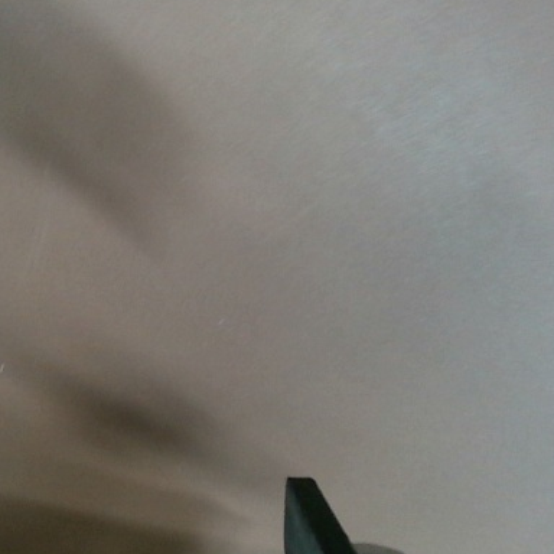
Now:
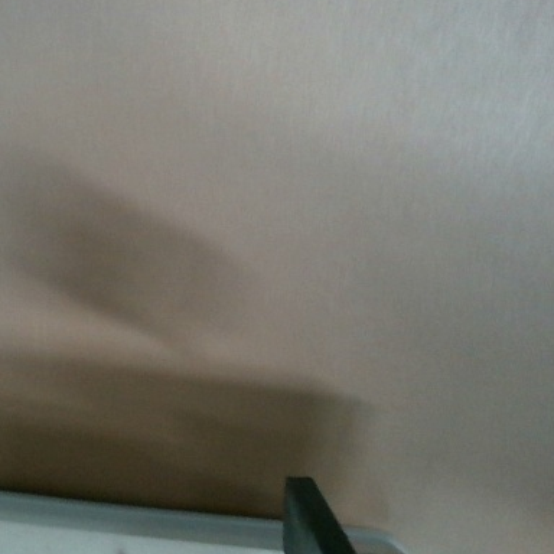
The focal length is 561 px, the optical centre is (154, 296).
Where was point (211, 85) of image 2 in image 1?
[167, 433]
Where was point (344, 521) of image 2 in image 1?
out of view
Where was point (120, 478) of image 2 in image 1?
out of view
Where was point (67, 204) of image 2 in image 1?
[65, 465]
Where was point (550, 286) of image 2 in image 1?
hidden
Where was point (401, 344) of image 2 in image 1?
[246, 547]
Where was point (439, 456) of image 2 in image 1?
out of view
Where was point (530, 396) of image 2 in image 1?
out of view
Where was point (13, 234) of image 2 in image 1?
[26, 472]
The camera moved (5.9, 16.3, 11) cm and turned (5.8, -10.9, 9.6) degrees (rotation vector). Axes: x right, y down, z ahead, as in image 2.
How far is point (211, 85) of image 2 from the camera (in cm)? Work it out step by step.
In image 1: (167, 433)
Lens distortion: small
With the camera's turn undone = (167, 433) rotated by (-5.8, 10.9, -9.6) degrees = (307, 486)
Disparity in y = 486 - 85 = 401 px
Pixels from centre = 486 - 296 = 190 px
Depth = (focal length × move down - pixels from centre × move ahead) / disparity = (561 × 16.3 - 190 × 11) / 401 = (9144.3 - 2090) / 401 = 7054.3 / 401 = 17.6 cm
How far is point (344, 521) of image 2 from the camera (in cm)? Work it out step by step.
In image 1: out of view, so can't triangulate
Depth by eye ≈ 26.8 cm
